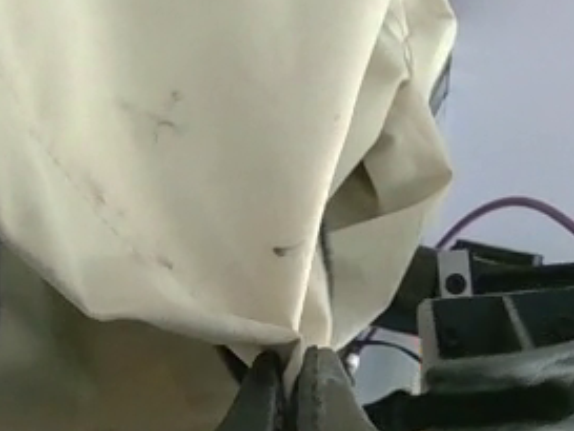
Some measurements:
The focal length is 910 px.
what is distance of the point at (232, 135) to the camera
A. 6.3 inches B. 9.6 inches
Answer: A. 6.3 inches
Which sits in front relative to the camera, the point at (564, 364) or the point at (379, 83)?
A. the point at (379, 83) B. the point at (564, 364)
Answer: B. the point at (564, 364)
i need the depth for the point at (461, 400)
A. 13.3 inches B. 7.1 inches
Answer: B. 7.1 inches
